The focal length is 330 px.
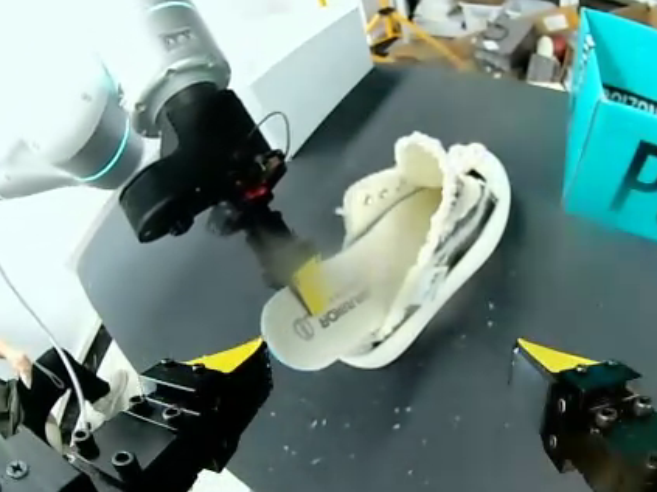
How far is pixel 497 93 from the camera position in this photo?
433mm

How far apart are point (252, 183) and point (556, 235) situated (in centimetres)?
30.1

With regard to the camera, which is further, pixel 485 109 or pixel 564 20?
pixel 564 20

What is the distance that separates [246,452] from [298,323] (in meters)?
0.170

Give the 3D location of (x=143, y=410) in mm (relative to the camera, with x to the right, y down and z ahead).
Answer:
(-49, 41, 66)

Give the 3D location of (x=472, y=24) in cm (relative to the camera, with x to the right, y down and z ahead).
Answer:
(89.5, -149.3, 166.4)

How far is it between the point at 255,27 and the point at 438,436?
2.726 ft

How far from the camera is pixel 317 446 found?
0.261 m

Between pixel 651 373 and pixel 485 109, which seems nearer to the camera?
pixel 651 373

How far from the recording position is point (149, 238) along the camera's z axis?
0.670 feet

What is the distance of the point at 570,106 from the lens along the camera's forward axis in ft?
1.122

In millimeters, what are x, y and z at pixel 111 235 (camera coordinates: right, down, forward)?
(-455, -16, 571)

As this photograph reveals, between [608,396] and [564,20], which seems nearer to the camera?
[608,396]

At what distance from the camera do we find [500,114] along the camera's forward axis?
0.407 m

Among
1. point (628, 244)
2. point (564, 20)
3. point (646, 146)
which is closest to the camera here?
point (646, 146)

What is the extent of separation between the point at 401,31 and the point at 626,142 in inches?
92.94

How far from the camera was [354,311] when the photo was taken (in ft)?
0.830

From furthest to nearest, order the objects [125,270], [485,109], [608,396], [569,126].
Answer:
[125,270]
[485,109]
[569,126]
[608,396]

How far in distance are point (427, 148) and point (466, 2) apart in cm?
232.6

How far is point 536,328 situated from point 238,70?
83.1cm

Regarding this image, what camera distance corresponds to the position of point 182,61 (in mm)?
194

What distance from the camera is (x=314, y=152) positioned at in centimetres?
47.8

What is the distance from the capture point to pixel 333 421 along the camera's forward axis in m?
0.270
